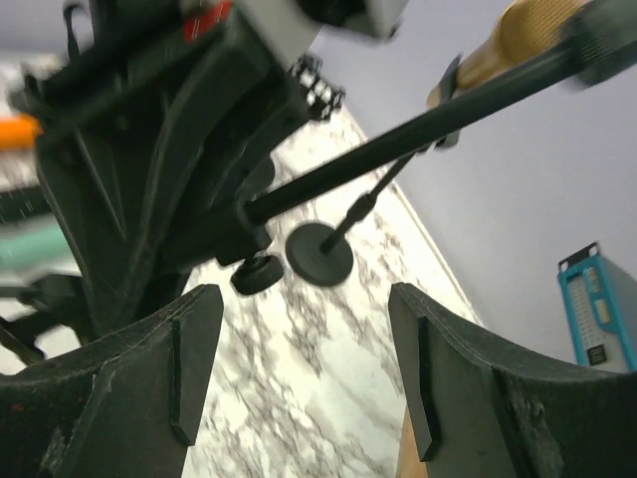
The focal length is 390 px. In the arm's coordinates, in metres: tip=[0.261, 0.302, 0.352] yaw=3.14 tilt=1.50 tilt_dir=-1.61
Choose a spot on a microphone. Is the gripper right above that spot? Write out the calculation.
Microphone: pixel (528, 29)
Where the gripper would land: (169, 434)
Offset right in the image ≈ 0.110 m
Offset up in the image ≈ 0.165 m
Image right, in the arm's axes = (cos(yaw), sin(yaw)) = (cos(3.14), sin(3.14)) = (-1.000, 0.002)
Image up, in the arm's axes = (-sin(yaw), cos(yaw)) = (-0.002, -1.000)
Move = offset right × image right + offset up × image up = 0.110 × (-1.000, 0.002) + 0.165 × (-0.002, -1.000) = (-0.110, -0.165) m
Target = tip + move = (0.261, 0.302) + (-0.110, -0.165) = (0.151, 0.137) m
Distance to move = √((-0.110)² + (-0.165)²) = 0.198 m
Lined up (within 0.02 m)? 0.198 ≥ 0.02, so no
